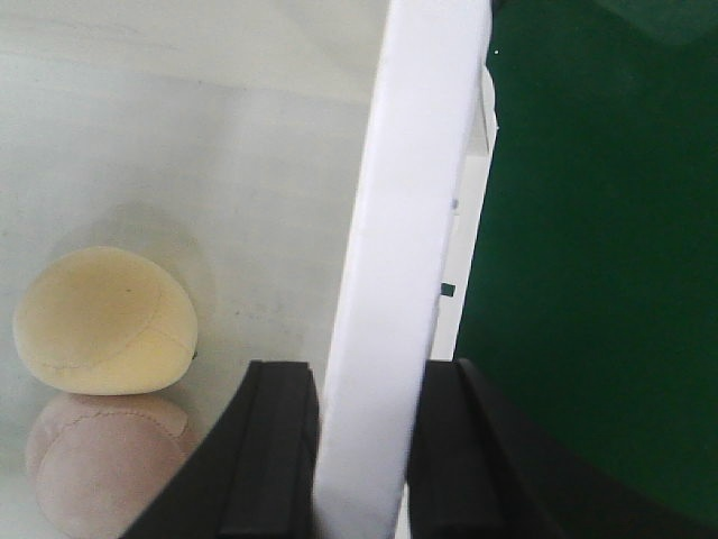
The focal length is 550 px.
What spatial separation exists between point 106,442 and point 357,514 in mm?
213

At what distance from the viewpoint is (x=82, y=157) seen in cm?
36.4

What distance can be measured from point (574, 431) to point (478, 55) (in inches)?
12.32

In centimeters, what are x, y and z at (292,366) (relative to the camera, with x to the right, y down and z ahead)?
(-1.2, 2.2, 10.5)

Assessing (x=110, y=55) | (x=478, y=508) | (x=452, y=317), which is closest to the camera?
(x=478, y=508)

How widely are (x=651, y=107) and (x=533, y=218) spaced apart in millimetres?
101

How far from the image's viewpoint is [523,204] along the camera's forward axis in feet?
1.299

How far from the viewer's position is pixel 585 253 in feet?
1.217

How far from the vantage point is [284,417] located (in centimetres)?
9.2

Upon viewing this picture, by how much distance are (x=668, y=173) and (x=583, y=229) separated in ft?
0.201

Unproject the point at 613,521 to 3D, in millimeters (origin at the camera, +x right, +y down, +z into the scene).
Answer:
(28, 30, 62)

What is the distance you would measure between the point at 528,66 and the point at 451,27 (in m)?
0.323

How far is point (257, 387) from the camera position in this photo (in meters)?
0.100

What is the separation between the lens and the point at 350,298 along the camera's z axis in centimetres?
8.4

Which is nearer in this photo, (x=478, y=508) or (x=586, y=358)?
(x=478, y=508)

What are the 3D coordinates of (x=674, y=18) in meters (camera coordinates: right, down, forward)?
(0.213, -0.157, 0.377)

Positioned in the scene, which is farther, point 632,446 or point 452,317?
point 632,446

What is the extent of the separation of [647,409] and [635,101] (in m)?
0.197

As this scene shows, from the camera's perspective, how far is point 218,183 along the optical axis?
0.348m

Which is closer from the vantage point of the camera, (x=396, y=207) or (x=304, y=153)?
(x=396, y=207)

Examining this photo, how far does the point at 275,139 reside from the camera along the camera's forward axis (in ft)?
1.137

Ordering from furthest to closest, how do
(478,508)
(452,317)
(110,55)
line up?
(110,55)
(452,317)
(478,508)

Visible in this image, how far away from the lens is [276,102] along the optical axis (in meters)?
0.350
